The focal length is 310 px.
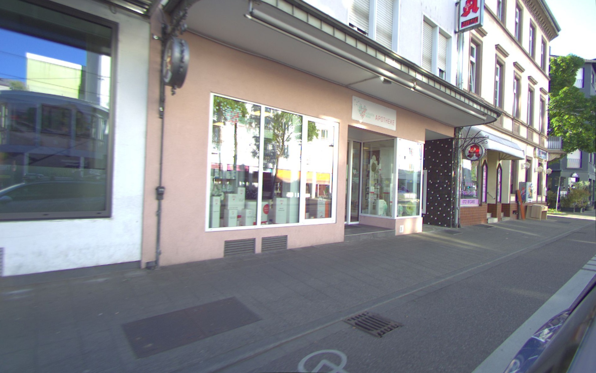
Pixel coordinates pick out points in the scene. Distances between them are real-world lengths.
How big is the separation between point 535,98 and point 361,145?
49.3 feet

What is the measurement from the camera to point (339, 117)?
23.2ft

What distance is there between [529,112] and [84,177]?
68.9 feet

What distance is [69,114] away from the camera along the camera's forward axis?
4.23m

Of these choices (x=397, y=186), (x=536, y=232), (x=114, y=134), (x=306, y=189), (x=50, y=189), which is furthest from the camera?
(x=536, y=232)

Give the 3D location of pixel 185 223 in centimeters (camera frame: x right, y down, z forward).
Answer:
(-171, 62, 486)

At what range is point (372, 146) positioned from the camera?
36.6 ft

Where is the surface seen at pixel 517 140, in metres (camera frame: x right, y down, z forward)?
(9.78, -1.80, 13.49)

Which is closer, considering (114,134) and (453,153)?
(114,134)

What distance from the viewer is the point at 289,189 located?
642 centimetres

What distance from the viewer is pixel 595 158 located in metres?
34.2

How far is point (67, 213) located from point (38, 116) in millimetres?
1277

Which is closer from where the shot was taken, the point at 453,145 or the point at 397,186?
the point at 397,186

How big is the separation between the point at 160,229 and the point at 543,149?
22.4 m

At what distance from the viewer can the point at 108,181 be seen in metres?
4.21

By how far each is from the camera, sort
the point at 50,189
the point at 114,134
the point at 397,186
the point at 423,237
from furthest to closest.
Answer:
the point at 397,186, the point at 423,237, the point at 114,134, the point at 50,189

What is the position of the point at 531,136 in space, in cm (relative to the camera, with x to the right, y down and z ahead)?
(1331, -249, 1728)

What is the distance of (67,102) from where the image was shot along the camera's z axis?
4.17 meters

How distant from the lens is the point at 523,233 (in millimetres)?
10603

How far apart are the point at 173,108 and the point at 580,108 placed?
90.6ft

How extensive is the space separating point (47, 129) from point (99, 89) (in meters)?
0.95

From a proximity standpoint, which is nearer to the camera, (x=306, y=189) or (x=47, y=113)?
(x=47, y=113)

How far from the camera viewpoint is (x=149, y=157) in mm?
4514
